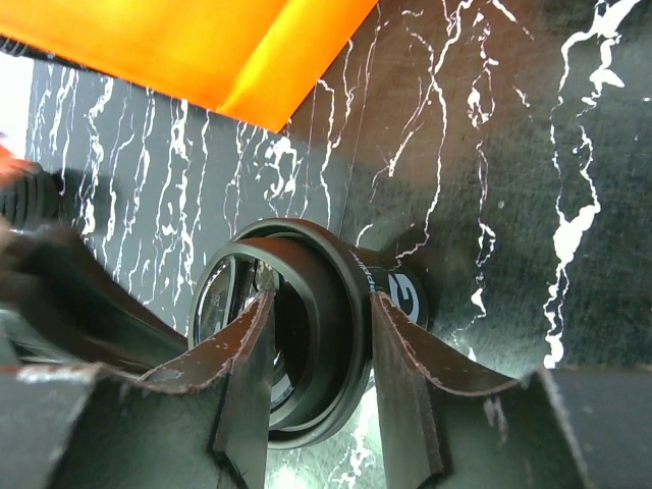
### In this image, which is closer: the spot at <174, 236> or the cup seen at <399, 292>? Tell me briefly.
The cup seen at <399, 292> is the nearer one.

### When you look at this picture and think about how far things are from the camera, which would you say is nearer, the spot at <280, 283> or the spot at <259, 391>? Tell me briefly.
That would be the spot at <259, 391>.

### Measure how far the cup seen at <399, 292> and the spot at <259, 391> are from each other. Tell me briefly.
About 9.6 cm, straight-line.

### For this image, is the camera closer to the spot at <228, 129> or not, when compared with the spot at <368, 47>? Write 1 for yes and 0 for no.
0

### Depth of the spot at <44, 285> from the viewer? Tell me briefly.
18.0 cm from the camera.

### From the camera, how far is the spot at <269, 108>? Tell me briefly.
It's 26.7 cm away.

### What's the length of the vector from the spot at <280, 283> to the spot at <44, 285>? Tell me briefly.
Close to 11.9 cm.

